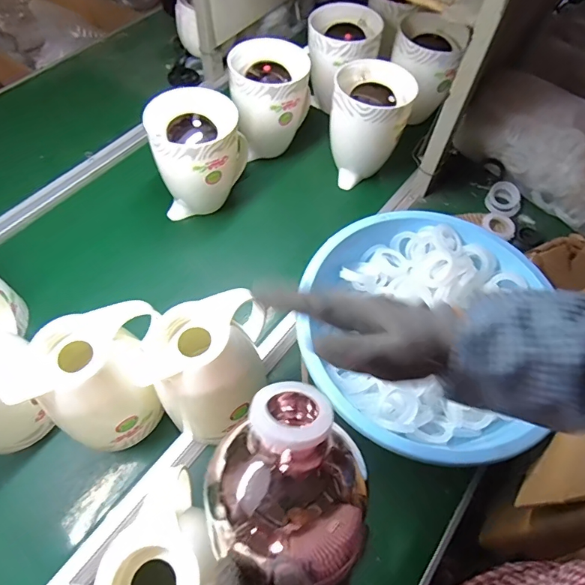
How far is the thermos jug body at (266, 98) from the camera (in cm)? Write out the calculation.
Edges: (268, 37), (268, 158)
Physical span ~ 24.2 cm
Span in the image = 158 - 37 = 121 px
Focal length ~ 430 px
Distance = focal length * physical span / span in the image = 430 * 24.2 / 121 = 86.0 cm
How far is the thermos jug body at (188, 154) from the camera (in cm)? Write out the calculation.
Edges: (179, 87), (213, 213)
Physical span ~ 23.5 cm
Span in the image = sqrt((213 - 179)**2 + (213 - 87)**2) = 131 px
Distance = focal length * physical span / span in the image = 430 * 23.5 / 131 = 77.1 cm
